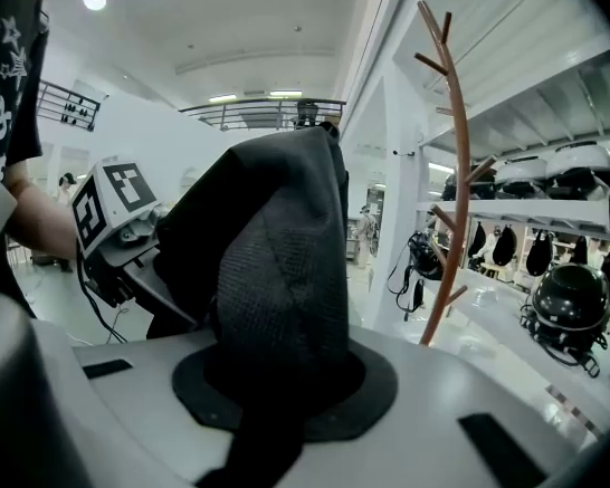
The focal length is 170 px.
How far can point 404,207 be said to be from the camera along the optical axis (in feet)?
3.454

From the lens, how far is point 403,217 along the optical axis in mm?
1063

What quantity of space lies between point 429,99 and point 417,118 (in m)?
0.253

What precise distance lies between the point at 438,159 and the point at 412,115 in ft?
1.224

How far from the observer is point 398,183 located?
1060 millimetres

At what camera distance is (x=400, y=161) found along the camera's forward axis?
1.025m

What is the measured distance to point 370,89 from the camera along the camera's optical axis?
146.0 cm

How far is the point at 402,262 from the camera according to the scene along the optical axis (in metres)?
1.086

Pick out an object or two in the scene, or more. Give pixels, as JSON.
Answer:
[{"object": "mesh strap", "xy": [272, 318]}]

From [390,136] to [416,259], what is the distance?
0.967 meters

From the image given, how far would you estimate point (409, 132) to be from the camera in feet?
3.158

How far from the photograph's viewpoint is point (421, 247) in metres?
0.875

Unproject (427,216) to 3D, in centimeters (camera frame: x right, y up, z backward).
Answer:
(83.5, 18.0, -101.0)

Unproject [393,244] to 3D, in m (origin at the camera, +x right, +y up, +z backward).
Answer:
(0.618, -0.005, -1.110)
